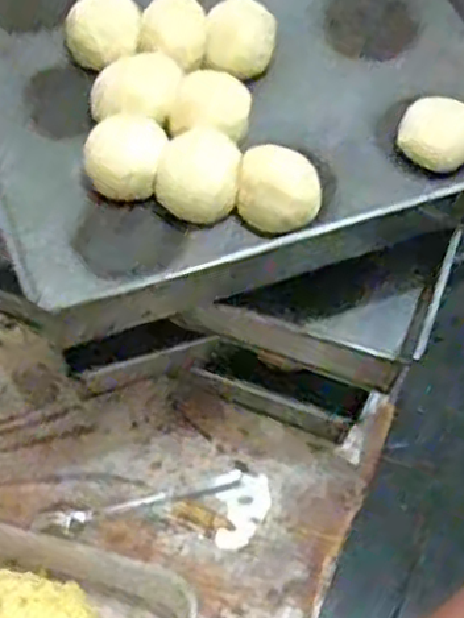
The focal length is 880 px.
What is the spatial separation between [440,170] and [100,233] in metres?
0.255

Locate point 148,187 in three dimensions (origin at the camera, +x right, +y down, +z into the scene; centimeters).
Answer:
(-6.0, -8.6, 63.4)

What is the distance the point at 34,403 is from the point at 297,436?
0.235m

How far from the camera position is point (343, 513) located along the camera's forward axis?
0.731 meters

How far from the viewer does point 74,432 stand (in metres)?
0.760

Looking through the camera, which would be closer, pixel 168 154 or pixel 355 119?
pixel 168 154

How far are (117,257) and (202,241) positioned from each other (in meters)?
0.062

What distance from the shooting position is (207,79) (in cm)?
67.3

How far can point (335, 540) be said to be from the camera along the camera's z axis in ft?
2.369

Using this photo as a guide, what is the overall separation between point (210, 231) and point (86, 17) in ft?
0.667

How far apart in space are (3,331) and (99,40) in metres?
0.274

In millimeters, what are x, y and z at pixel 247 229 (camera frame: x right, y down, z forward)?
(11, -56, 642)

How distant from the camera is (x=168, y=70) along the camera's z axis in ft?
2.215

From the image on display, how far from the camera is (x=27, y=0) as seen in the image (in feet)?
2.428

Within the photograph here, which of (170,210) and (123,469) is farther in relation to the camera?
(123,469)

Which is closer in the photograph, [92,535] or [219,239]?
[219,239]

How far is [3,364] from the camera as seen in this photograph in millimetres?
786

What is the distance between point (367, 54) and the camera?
2.410 feet

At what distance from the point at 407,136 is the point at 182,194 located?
0.590ft

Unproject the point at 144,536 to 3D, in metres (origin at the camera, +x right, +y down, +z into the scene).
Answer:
(-0.073, 0.190, 0.715)

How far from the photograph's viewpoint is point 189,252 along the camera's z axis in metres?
0.643
